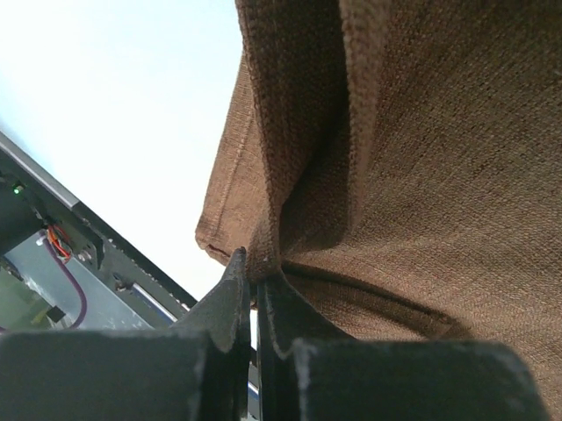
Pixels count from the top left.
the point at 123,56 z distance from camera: 18 cm
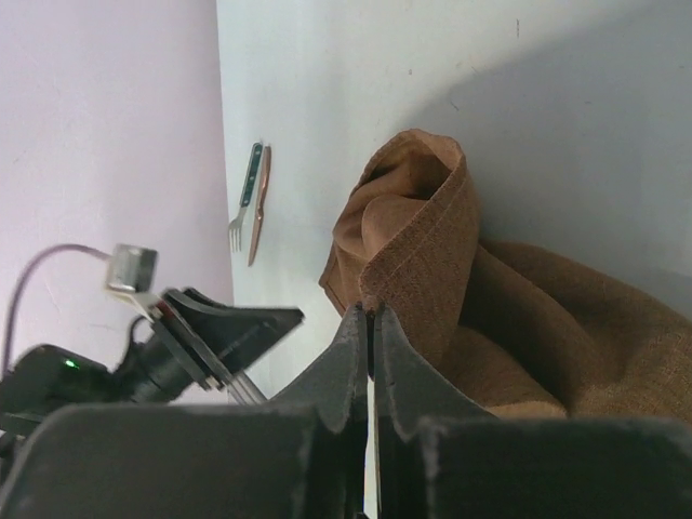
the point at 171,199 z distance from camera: 87 cm
